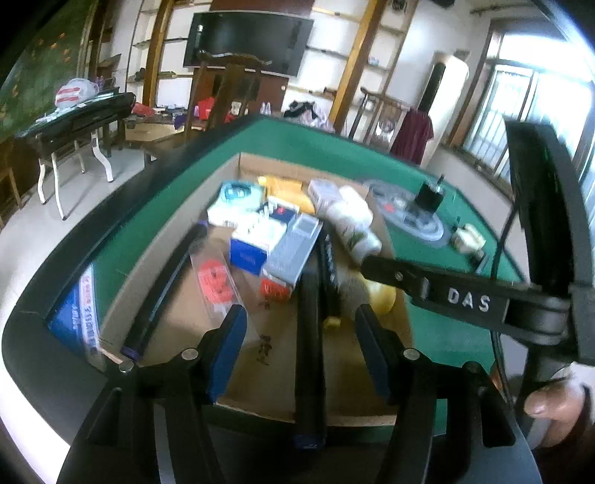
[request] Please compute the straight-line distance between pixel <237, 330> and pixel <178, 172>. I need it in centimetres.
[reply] 28.8
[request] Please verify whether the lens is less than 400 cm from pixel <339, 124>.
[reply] yep
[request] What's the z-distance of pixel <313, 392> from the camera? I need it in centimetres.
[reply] 10.2
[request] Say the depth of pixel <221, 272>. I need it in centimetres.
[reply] 17.1
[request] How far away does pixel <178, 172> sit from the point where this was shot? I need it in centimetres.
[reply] 29.0
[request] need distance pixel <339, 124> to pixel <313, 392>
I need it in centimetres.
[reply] 231.3
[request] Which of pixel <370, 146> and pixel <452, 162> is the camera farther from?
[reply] pixel <452, 162>
